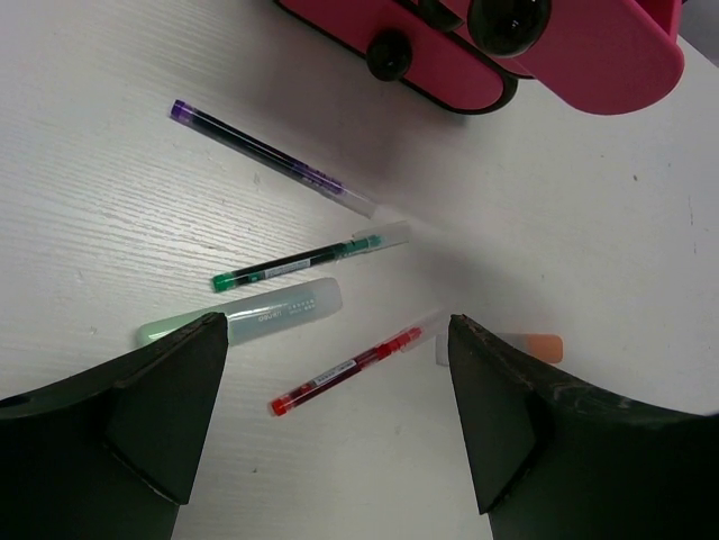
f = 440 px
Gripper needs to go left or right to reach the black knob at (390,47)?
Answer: Right.
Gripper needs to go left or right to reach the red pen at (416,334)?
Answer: Right.
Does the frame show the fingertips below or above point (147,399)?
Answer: Above.
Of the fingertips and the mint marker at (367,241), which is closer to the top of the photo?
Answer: The mint marker at (367,241).
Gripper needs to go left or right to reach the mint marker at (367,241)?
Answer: Right.
